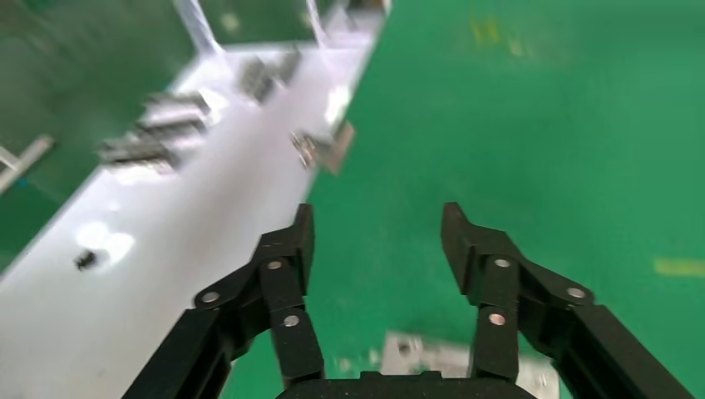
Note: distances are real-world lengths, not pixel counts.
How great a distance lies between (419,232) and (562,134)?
0.597 ft

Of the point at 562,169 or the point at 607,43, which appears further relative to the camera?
the point at 607,43

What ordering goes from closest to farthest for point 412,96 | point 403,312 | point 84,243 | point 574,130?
1. point 403,312
2. point 574,130
3. point 412,96
4. point 84,243

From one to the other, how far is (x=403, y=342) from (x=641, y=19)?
0.484 meters

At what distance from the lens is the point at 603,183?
0.323 metres

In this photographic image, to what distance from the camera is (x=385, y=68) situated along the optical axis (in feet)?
1.577

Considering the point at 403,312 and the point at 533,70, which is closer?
the point at 403,312

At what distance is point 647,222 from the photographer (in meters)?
0.294

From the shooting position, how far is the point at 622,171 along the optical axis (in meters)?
0.325

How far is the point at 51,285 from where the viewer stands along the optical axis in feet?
1.758

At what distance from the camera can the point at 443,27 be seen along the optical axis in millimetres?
510

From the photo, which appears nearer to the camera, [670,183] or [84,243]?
[670,183]

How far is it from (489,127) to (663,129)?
0.157 metres

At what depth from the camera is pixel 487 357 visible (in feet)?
0.270

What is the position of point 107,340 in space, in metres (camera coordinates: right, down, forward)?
(-0.319, 0.177, 0.464)

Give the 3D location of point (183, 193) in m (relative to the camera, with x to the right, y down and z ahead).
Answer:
(-0.288, -0.018, 0.610)

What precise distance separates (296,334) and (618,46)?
512mm

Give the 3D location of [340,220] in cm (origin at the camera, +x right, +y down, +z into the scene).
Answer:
(-1.3, 1.6, 35.5)

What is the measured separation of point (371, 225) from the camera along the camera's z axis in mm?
344

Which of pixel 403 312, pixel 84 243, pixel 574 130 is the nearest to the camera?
pixel 403 312

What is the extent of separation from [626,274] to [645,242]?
35mm

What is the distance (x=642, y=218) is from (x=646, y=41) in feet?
0.827

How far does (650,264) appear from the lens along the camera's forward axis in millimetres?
275
